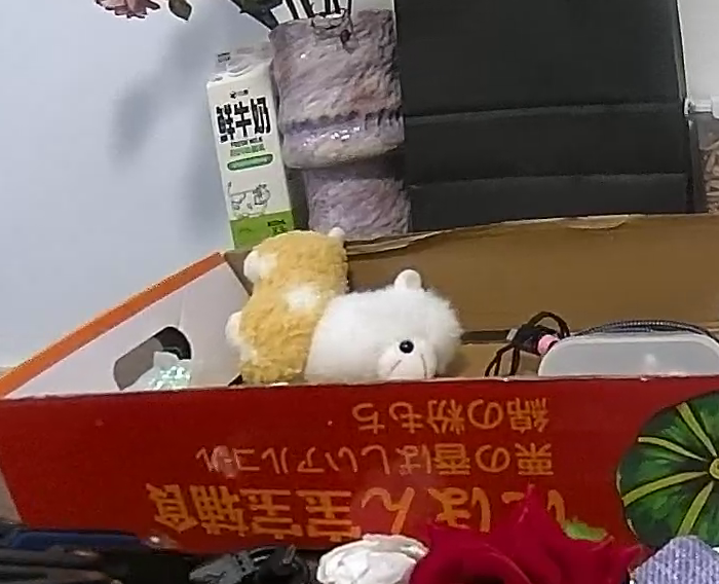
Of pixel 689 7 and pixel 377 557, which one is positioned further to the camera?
pixel 689 7

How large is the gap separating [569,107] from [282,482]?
19.34 inches

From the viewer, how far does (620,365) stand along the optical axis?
9.95 inches

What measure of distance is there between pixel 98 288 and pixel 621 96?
0.805 m

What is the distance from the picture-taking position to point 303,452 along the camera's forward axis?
243 millimetres

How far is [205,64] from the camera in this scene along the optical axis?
926 millimetres

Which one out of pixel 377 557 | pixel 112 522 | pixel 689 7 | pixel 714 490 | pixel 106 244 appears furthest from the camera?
pixel 106 244

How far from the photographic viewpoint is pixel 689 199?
60.9 centimetres

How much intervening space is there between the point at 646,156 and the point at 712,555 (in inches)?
19.44

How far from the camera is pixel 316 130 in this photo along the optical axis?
0.741m

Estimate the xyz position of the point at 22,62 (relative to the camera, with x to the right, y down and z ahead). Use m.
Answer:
(-0.525, -0.367, 1.061)

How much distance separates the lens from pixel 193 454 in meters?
0.261

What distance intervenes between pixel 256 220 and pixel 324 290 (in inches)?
17.17

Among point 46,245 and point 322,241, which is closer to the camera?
point 322,241

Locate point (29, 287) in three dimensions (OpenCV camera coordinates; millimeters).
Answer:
(-548, -28, 1186)

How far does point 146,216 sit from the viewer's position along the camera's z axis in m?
1.034

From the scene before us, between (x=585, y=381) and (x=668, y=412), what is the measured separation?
0.025m

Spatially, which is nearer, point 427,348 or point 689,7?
point 427,348

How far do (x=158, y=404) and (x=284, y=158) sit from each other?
548mm

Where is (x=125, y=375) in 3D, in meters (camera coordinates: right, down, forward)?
(-0.121, 0.039, 0.381)

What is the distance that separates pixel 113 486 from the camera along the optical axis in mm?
283

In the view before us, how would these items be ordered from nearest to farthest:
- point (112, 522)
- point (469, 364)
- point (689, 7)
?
point (112, 522) < point (469, 364) < point (689, 7)

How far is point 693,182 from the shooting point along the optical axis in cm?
61.4
